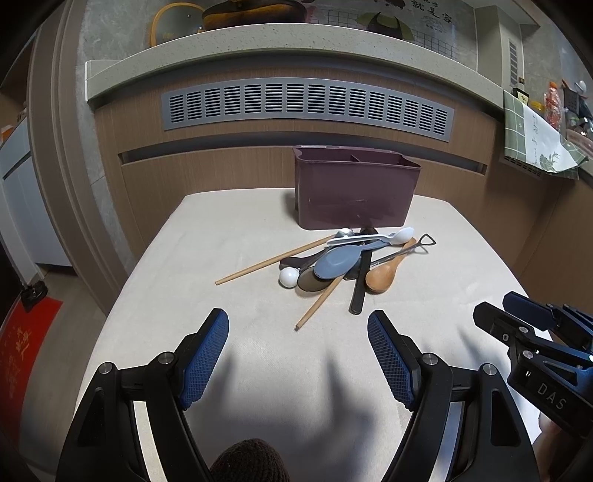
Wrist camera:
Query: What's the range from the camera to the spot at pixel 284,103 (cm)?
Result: 34.5 cm
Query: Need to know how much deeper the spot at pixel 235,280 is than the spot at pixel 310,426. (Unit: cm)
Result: 11.8 cm
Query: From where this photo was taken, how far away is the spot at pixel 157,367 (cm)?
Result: 6.3 cm
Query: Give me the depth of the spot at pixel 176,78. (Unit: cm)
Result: 29.3 cm
